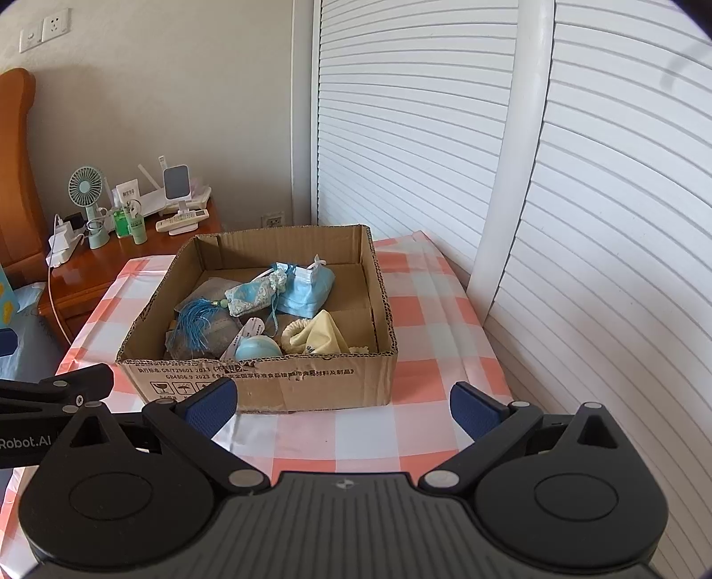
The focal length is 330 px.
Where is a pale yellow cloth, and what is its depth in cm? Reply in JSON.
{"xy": [317, 334], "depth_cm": 26.0}
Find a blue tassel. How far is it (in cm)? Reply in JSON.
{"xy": [196, 314], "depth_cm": 34.0}
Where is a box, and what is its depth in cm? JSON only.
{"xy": [297, 381], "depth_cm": 26.9}
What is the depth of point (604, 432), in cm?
6.4
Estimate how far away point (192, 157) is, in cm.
85.6
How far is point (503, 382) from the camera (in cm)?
33.1
